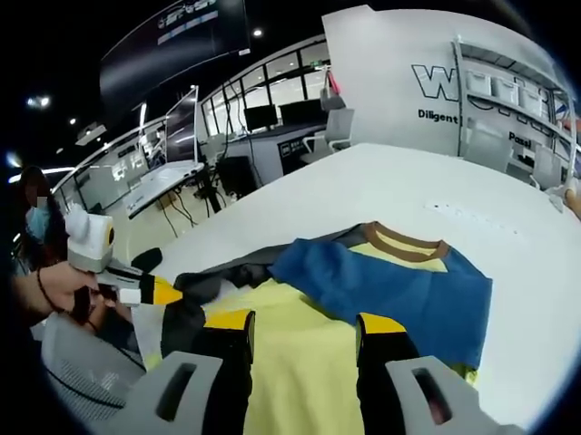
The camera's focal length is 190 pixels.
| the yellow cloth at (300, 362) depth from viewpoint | 0.161 m |
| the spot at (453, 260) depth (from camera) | 0.223 m |
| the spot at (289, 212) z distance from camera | 0.427 m |
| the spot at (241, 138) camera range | 2.342 m |
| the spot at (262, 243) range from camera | 0.345 m |
